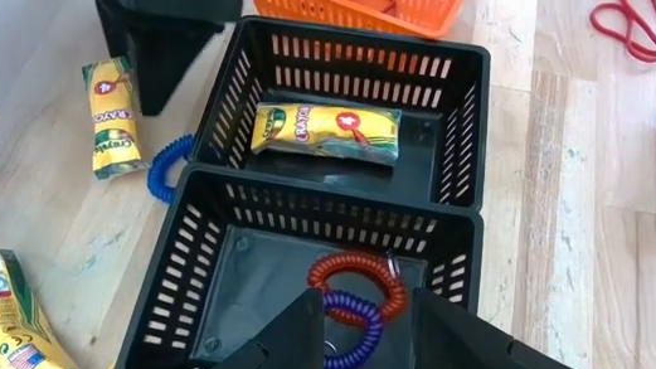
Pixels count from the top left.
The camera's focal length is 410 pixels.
Measured sideways from the fingers, the position of the black basket located at <173, 296> is 8.9 cm left.
The approach depth from the fingertips to the black basket located at <173, 296> is about 8.8 cm.
